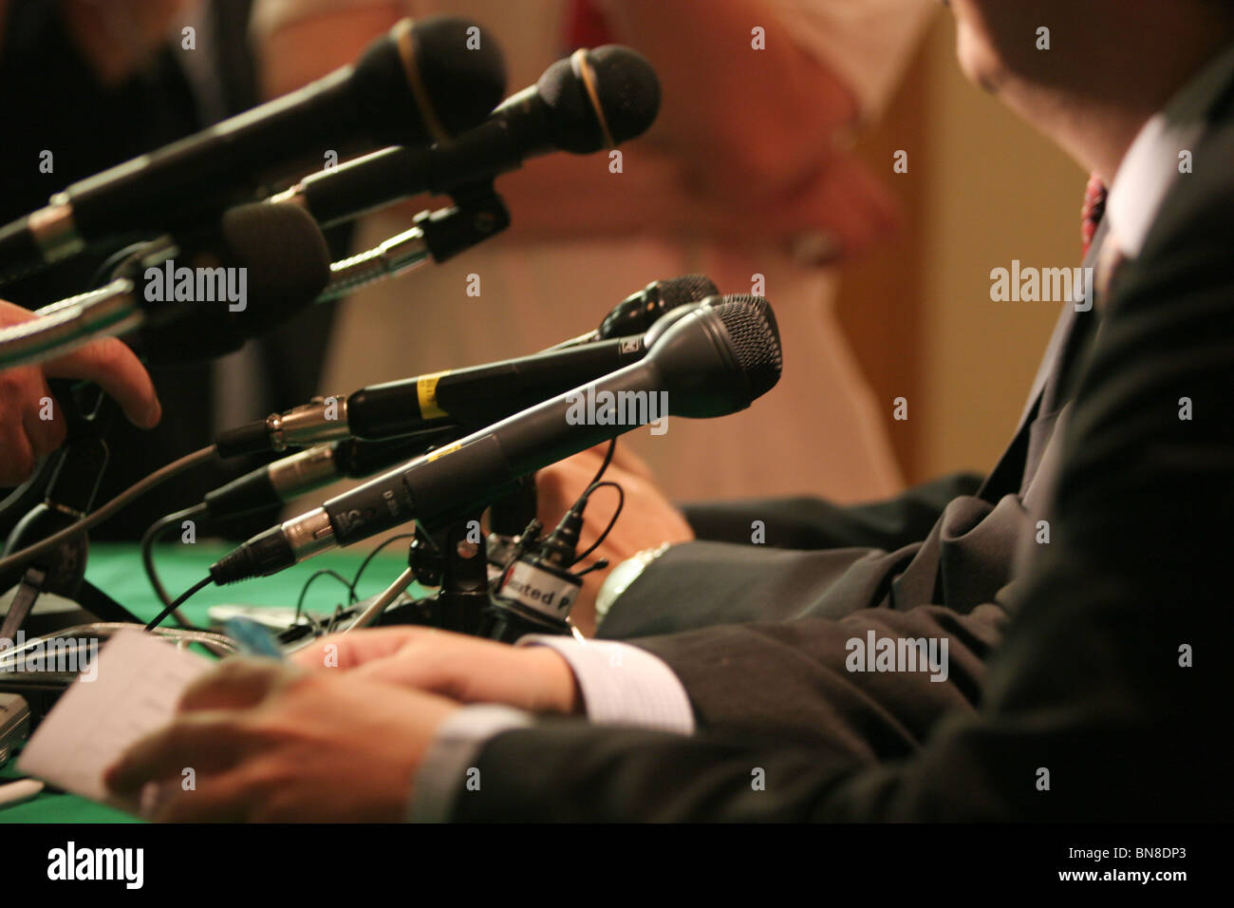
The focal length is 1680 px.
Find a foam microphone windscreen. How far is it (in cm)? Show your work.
Pixel: (234, 284)
Opposite edges: (140, 346), (319, 227)
Span in pixels = √((319 - 140)² + (346 - 227)²) = 215 px
True span ≈ 8.0 cm
Depth = focal length × true span / span in pixels = 1680 × 8.0 / 215 = 62.5 cm
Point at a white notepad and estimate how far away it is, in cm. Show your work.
Pixel: (111, 711)
Opposite edges: (45, 779), (176, 648)
Span in pixels = √((176 - 45)² + (779 - 648)²) = 185 px
True span ≈ 6.4 cm
Depth = focal length × true span / span in pixels = 1680 × 6.4 / 185 = 58.1 cm
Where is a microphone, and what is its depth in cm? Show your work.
Pixel: (541, 435)
Opposite edges: (215, 578), (777, 331)
Span in pixels = √((777 - 215)² + (578 - 331)²) = 614 px
True span ≈ 25.2 cm
Depth = focal length × true span / span in pixels = 1680 × 25.2 / 614 = 69.0 cm
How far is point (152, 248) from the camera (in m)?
0.594
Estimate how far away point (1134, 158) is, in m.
0.611
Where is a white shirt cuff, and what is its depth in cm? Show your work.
Pixel: (624, 683)
Opposite edges: (530, 633), (694, 723)
Span in pixels = √((694 - 530)² + (723 - 633)²) = 187 px
True span ≈ 7.1 cm
Depth = focal length × true span / span in pixels = 1680 × 7.1 / 187 = 63.8 cm
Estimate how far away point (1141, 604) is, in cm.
50.3
